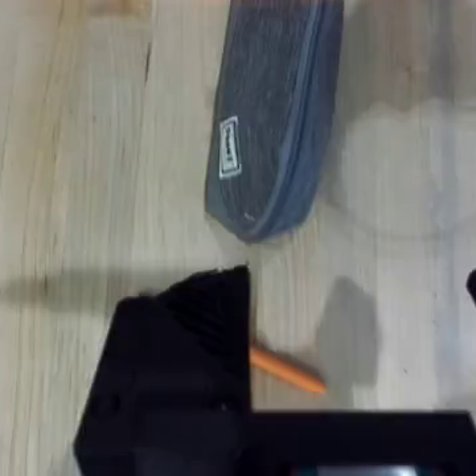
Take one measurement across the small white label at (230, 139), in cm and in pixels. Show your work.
Actual size ~ 3.9 cm
Endpoints: (230, 118), (230, 177)
Apparent size = 177 - 118 = 59 px
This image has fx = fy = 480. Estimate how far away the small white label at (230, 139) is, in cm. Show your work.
Depth = focal length * actual size / apparent size = 480 * 3.9 / 59 = 31.7 cm
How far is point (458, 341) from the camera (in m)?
0.368
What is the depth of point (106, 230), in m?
0.336
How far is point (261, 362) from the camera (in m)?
0.332
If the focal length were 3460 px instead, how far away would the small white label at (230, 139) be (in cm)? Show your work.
Depth = focal length * actual size / apparent size = 3460 * 3.9 / 59 = 228.7 cm
